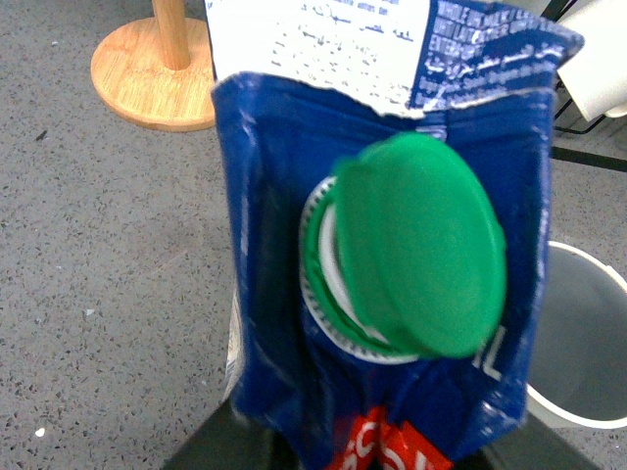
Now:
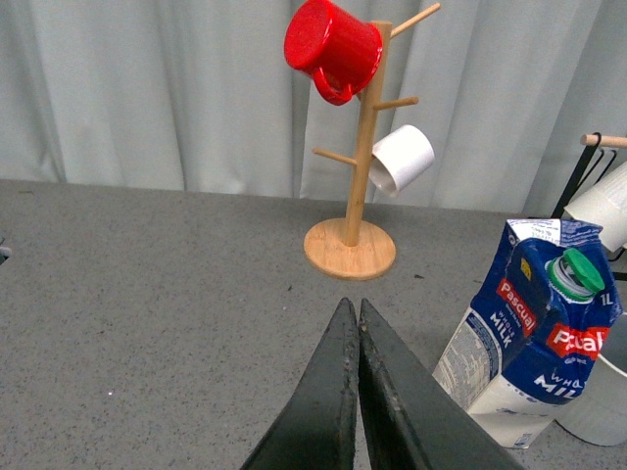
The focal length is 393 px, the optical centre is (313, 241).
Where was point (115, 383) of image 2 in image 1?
out of view
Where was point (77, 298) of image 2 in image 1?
out of view
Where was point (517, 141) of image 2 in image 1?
out of view
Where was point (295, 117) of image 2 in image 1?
out of view
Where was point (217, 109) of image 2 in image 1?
out of view
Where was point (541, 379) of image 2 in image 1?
out of view
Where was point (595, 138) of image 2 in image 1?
out of view
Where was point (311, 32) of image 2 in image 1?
out of view
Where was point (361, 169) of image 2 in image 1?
out of view
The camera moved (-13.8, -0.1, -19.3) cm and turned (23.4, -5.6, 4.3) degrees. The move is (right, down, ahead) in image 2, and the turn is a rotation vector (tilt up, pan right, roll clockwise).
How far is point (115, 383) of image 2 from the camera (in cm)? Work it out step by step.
Match in image 1: out of view, so can't triangulate
Depth ~ 36.9 cm
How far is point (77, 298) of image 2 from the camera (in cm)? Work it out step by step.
Match in image 1: out of view, so can't triangulate
Depth ~ 45.4 cm
